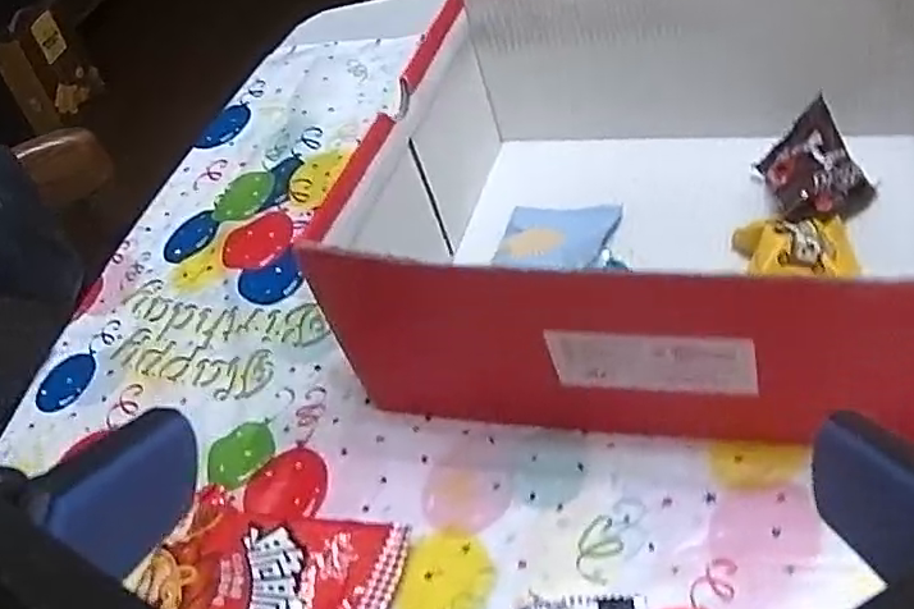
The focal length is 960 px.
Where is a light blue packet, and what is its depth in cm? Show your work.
Position in the image: (560, 233)
Endpoints: (499, 237), (612, 237)
Size in the image = 612 - 499 = 113 px
Real size ~ 6.1 cm
Distance = focal length * real size / size in the image = 960 * 6.1 / 113 = 51.8 cm
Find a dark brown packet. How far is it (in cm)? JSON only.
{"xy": [814, 165], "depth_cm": 45.0}
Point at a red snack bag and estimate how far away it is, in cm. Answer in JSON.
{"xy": [287, 586], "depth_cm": 35.2}
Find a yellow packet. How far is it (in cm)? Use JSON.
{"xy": [798, 246], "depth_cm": 42.6}
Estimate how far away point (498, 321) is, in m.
0.364
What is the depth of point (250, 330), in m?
0.507
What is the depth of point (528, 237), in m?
0.509
